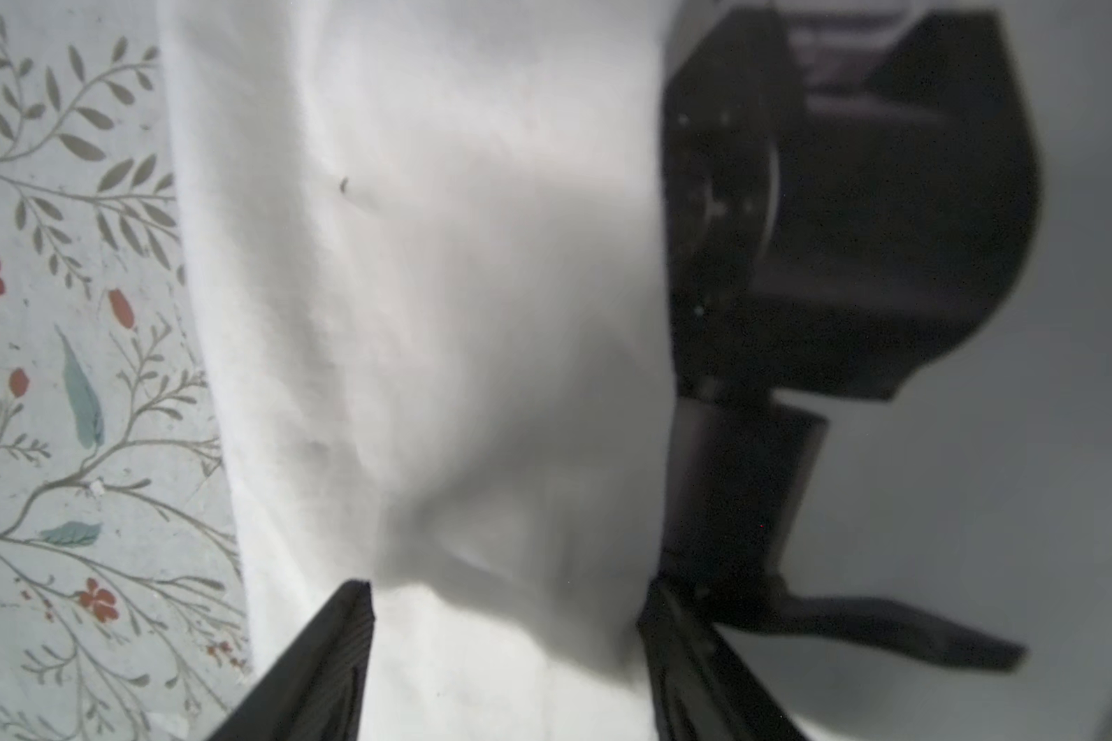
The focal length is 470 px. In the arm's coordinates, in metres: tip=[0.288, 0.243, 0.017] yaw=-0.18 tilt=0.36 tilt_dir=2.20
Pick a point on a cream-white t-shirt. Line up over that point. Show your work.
Cream-white t-shirt: pixel (430, 293)
Spot straight below the gripper: (515, 580)
Offset right in the picture ~ -0.016 m
Offset up in the picture ~ 0.058 m
Picture right, in the arm's axes = (cos(yaw), sin(yaw)) = (cos(-0.18), sin(-0.18)) = (0.984, -0.179)
Picture up, in the arm's axes = (-sin(yaw), cos(yaw)) = (0.179, 0.984)
Move = offset right * picture right + offset up * picture up = -0.016 * (0.984, -0.179) + 0.058 * (0.179, 0.984) = (-0.005, 0.060) m
New position = tip + move = (0.288, 0.243) + (-0.005, 0.060) = (0.283, 0.303) m
Length of the move = sqrt((-0.005)**2 + 0.060**2) = 0.060 m
Already lined up (within 0.02 m)? 0.060 >= 0.02, so no
